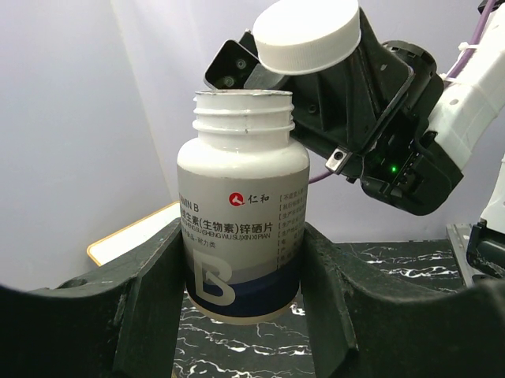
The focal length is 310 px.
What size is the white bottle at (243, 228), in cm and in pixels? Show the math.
Physical size: about 8.5 cm
Endpoints: (243, 90), (243, 324)
Size in the image = 324 - 90 = 234 px
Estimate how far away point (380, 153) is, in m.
0.287
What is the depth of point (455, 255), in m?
0.596
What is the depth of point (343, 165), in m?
0.205
